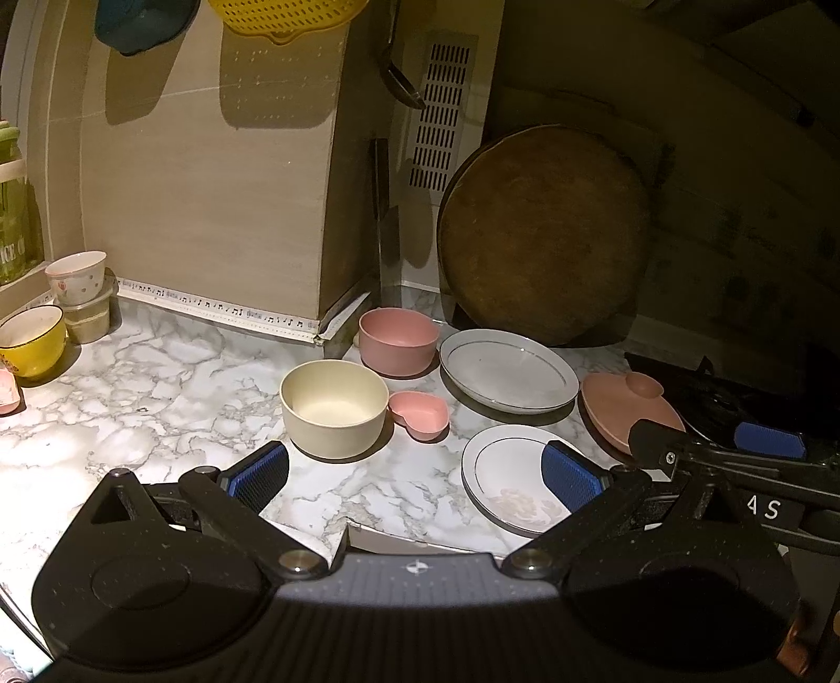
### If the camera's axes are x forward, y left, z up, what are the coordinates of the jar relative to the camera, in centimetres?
45.8, 51.3, 4.2

